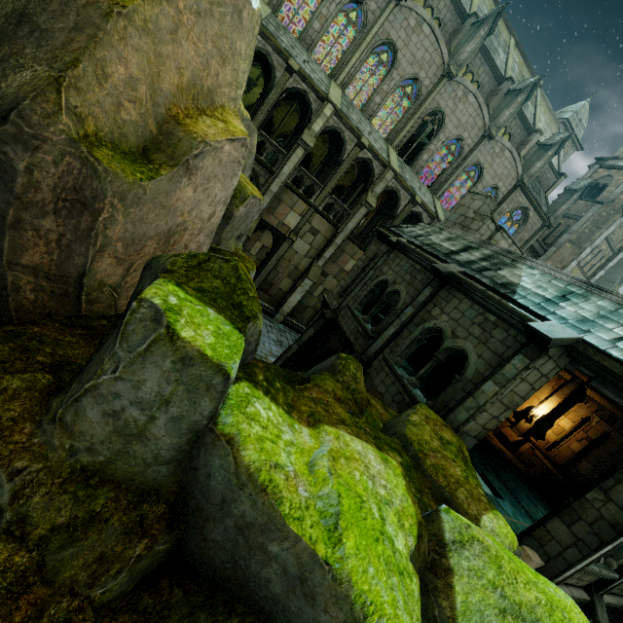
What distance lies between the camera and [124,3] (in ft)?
9.94

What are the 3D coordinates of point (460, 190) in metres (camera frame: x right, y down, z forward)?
(16.47, -13.36, 34.34)

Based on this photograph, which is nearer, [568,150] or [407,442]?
[407,442]

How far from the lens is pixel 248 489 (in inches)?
86.7

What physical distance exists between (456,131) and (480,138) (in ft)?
7.80

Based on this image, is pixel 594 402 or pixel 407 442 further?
pixel 594 402

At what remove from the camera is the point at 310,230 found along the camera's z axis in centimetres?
2300

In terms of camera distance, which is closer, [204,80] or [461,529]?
[461,529]

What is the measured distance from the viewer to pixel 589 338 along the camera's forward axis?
21.5 feet

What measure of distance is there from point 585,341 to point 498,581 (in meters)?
5.64

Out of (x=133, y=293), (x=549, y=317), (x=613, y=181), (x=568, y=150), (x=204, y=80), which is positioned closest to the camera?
(x=133, y=293)

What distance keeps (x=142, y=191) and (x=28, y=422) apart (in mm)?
2331

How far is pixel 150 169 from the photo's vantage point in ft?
11.4

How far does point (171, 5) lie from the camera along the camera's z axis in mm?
3418

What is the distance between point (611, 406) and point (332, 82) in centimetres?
2426

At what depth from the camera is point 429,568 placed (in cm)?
318

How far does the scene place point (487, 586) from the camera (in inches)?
122

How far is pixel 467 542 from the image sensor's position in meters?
3.47

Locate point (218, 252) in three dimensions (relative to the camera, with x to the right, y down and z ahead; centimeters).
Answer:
(-176, -111, 589)

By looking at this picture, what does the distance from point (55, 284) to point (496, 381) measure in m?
8.25

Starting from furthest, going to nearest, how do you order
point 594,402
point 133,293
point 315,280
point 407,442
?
point 315,280, point 594,402, point 407,442, point 133,293

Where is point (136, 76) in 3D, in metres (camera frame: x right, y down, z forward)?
(-1.83, -2.47, 3.27)

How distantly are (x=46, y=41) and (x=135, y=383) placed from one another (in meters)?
3.27
